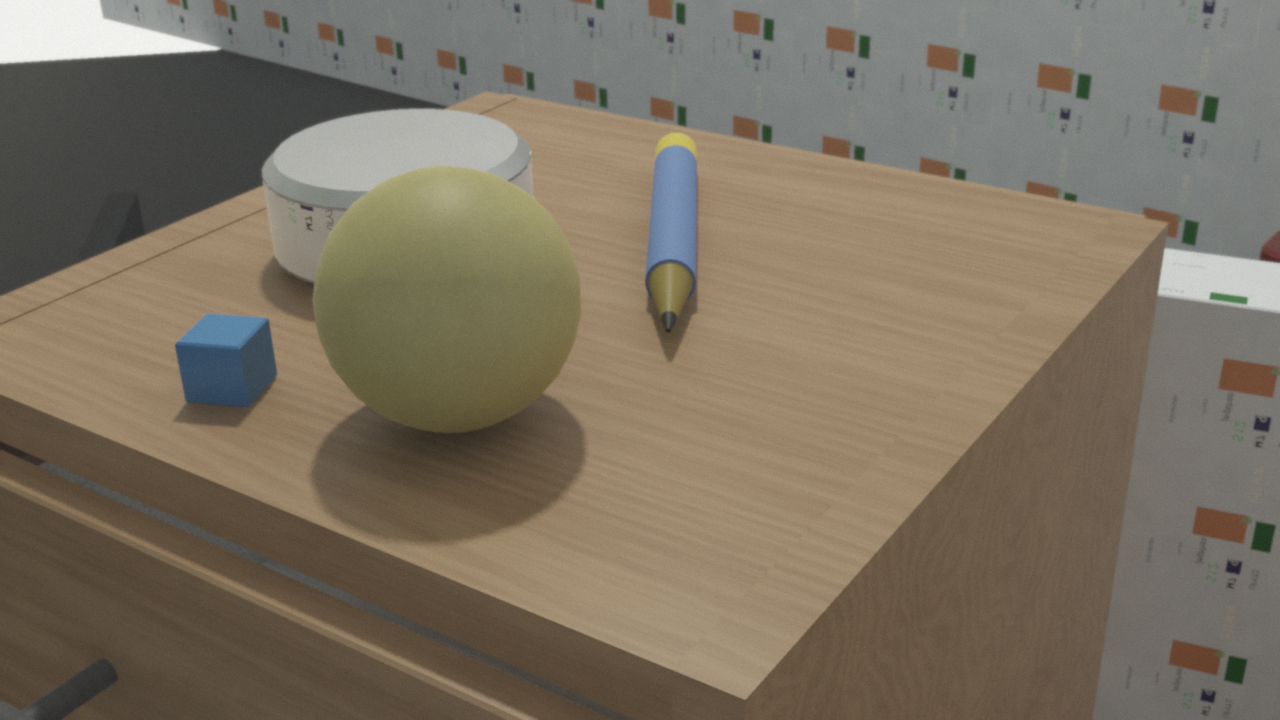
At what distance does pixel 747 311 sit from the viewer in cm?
43.8

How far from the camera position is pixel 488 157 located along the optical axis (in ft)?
1.51

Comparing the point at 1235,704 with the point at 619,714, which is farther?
the point at 1235,704

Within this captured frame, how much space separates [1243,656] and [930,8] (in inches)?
105.47

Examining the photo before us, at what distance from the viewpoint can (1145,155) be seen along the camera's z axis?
9.938 ft

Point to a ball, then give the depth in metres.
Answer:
[447, 299], 0.339 metres

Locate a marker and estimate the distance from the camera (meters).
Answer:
(672, 227), 0.457 meters

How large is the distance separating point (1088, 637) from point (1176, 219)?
2.70m

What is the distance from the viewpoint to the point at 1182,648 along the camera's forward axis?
0.73m

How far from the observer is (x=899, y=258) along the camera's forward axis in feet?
1.54

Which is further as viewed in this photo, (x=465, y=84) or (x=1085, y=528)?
(x=465, y=84)

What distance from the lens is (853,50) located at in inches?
132.88

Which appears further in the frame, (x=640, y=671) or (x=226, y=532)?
(x=226, y=532)

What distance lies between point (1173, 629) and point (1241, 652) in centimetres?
3.2

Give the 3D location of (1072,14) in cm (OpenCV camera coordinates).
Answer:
(88.2, -70.5, 301.4)

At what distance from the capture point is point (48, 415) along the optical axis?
394 mm

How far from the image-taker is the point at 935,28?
10.571 feet

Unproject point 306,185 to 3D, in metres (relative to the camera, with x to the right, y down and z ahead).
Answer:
(-0.100, -0.052, 0.442)

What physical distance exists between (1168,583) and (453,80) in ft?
12.31
